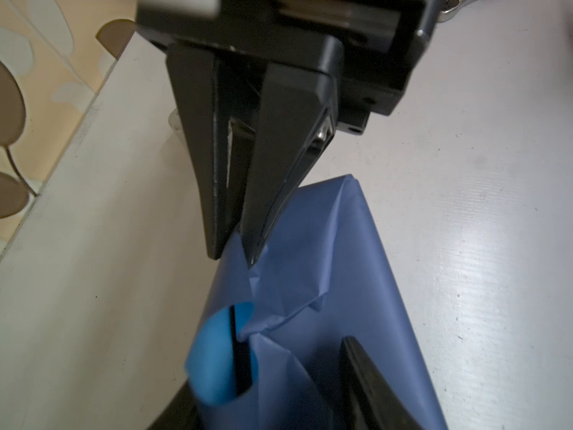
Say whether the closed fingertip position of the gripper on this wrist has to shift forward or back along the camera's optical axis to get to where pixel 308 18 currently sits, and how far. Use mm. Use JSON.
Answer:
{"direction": "back", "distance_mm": 23}

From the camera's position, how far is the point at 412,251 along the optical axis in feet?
0.767

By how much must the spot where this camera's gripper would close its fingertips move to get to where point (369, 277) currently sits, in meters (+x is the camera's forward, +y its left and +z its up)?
(0.010, -0.037, 0.025)

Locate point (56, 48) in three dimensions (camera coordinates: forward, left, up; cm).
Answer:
(37.9, 36.3, 24.5)

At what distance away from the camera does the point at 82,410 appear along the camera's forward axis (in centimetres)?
23.4

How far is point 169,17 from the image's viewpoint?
76mm

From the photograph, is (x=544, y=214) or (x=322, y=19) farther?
(x=544, y=214)

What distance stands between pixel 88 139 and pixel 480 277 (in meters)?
0.536

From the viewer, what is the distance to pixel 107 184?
333mm

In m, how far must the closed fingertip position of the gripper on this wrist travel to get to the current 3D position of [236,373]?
0.022

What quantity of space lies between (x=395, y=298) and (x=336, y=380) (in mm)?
39

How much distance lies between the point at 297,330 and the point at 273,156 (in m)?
0.067

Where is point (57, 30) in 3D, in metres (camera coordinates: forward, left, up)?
(0.378, 0.362, 0.272)

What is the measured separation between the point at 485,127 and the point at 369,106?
248 mm

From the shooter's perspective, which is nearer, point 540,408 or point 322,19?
point 322,19

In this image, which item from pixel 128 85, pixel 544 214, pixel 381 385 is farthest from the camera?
pixel 128 85

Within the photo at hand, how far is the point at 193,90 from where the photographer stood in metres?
0.082

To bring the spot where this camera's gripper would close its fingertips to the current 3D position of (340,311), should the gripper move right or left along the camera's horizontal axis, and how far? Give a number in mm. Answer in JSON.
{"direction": "right", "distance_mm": 23}

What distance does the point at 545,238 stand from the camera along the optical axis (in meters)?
0.218

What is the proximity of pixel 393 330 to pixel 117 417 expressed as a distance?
278mm

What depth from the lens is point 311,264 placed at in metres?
0.110

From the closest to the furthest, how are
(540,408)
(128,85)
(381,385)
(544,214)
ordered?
(381,385), (540,408), (544,214), (128,85)

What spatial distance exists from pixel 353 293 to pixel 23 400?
364 millimetres

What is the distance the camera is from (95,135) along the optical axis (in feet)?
1.229

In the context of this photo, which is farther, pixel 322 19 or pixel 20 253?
pixel 20 253

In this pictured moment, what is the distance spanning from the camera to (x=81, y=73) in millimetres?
415

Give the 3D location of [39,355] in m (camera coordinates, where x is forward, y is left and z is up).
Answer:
(0.263, 0.270, -0.143)
